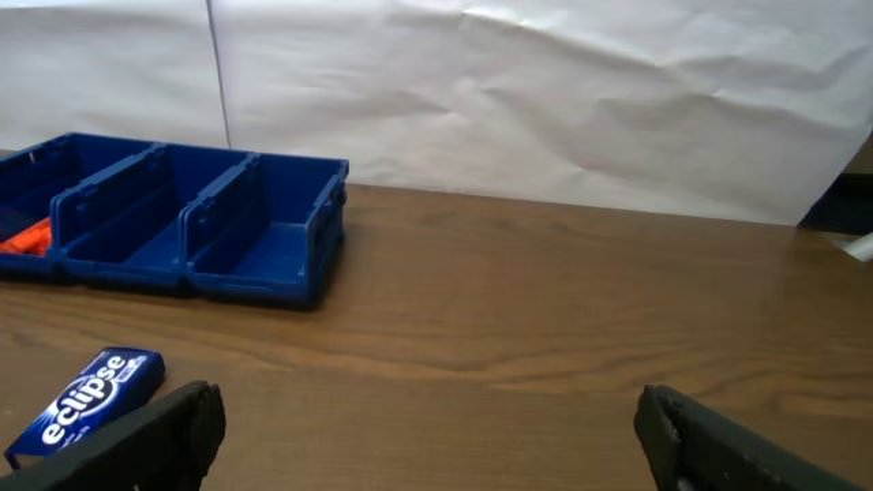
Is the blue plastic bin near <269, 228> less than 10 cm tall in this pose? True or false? True.
